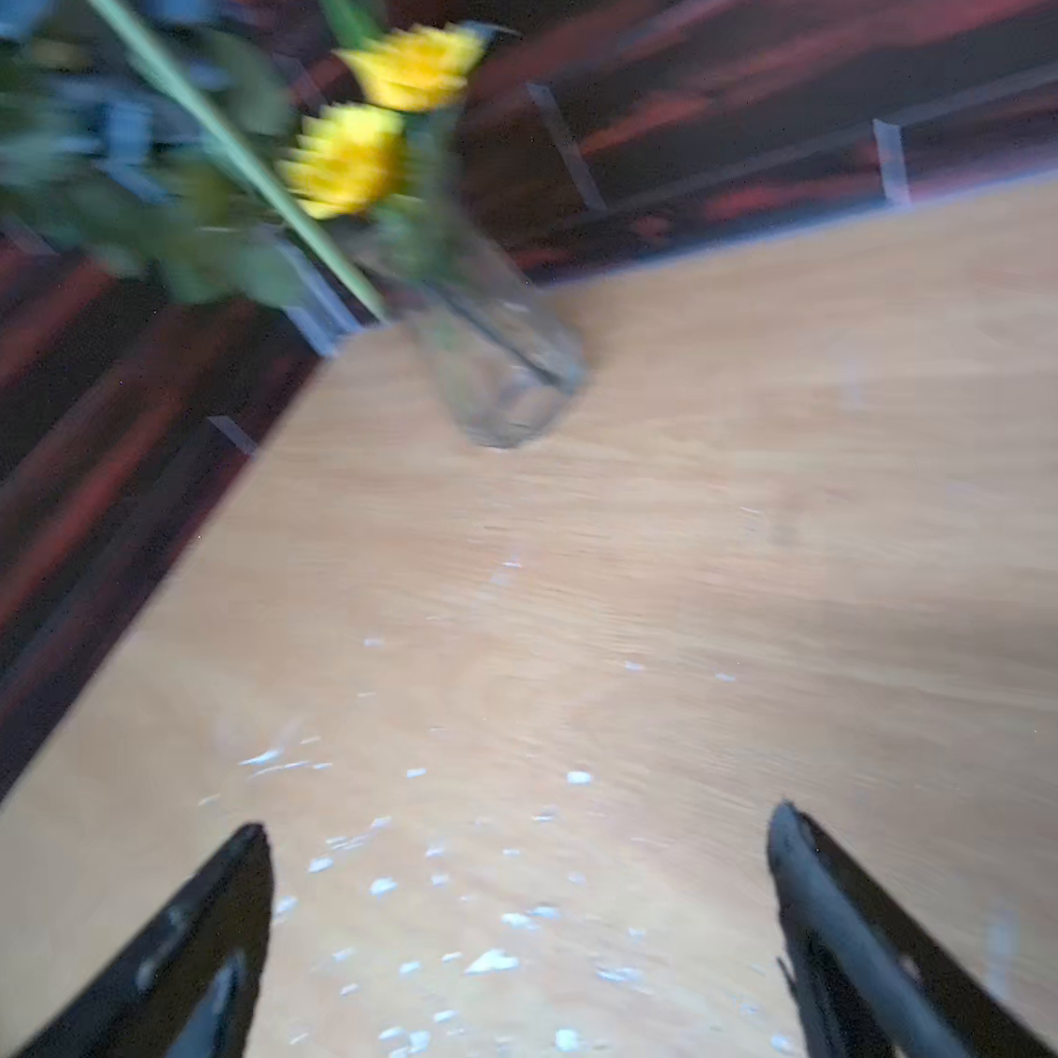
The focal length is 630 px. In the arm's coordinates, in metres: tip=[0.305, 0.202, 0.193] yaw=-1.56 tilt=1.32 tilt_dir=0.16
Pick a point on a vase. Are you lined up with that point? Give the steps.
Vase: pixel (500, 353)
Going straight down, the gripper lands at: (792, 1045)
Error right in the image ~ -0.076 m
Error up in the image ~ 0.352 m
Image right, in the arm's axes = (cos(yaw), sin(yaw)) = (cos(-1.56), sin(-1.56)) = (0.011, -1.000)
Image up, in the arm's axes = (-sin(yaw), cos(yaw)) = (1.000, 0.011)
Move = error right * image right + error up * image up = -0.076 * (0.011, -1.000) + 0.352 * (1.000, 0.011) = (0.351, 0.080) m
Target = tip + move = (0.305, 0.202) + (0.351, 0.080) = (0.656, 0.282) m
Distance to move = sqrt(0.351**2 + 0.080**2) = 0.360 m
Lined up (within 0.02 m)? 0.360 >= 0.02, so no
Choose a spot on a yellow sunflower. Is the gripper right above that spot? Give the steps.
Yellow sunflower: pixel (344, 166)
Going straight down, the gripper lands at: (792, 1045)
Error right in the image ~ -0.095 m
Error up in the image ~ 0.347 m
Image right, in the arm's axes = (cos(yaw), sin(yaw)) = (cos(-1.56), sin(-1.56)) = (0.011, -1.000)
Image up, in the arm's axes = (-sin(yaw), cos(yaw)) = (1.000, 0.011)
Move = error right * image right + error up * image up = -0.095 * (0.011, -1.000) + 0.347 * (1.000, 0.011) = (0.346, 0.099) m
Target = tip + move = (0.305, 0.202) + (0.346, 0.099) = (0.651, 0.301) m
Distance to move = sqrt(0.346**2 + 0.099**2) = 0.360 m
Lined up (within 0.02 m)? 0.360 >= 0.02, so no
